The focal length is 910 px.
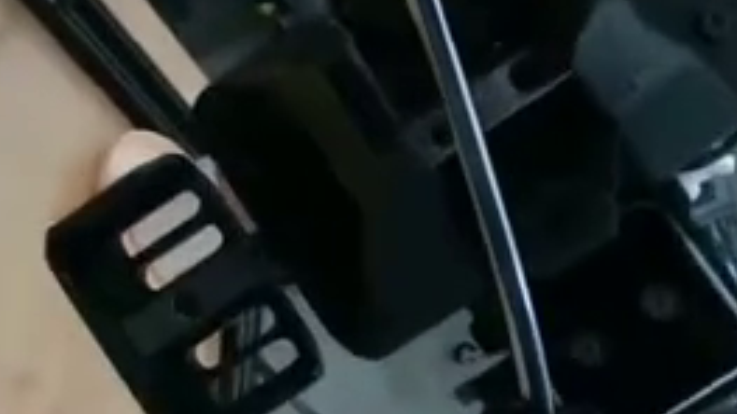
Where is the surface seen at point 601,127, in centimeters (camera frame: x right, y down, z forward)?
(4.4, -1.5, 16.8)

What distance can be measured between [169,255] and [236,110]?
43 mm

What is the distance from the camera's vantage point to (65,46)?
79.7cm

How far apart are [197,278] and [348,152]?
4.4cm

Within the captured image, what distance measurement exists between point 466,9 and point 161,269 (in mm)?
83

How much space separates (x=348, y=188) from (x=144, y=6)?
2.690 feet

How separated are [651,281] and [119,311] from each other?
0.365 ft

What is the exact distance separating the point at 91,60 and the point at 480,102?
69.3cm

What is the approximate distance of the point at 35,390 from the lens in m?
0.595

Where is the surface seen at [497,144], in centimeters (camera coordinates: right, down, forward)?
(2.5, -1.2, 17.4)

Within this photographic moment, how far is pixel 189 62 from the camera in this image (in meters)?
0.983

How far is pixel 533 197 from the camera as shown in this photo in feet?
0.571

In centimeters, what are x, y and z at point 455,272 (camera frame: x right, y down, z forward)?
(1.7, 1.2, 16.8)

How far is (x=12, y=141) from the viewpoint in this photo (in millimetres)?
683

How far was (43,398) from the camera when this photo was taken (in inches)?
23.62

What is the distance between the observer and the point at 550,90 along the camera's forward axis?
0.551 feet

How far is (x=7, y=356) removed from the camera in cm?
58.8

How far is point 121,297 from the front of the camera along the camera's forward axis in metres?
0.189
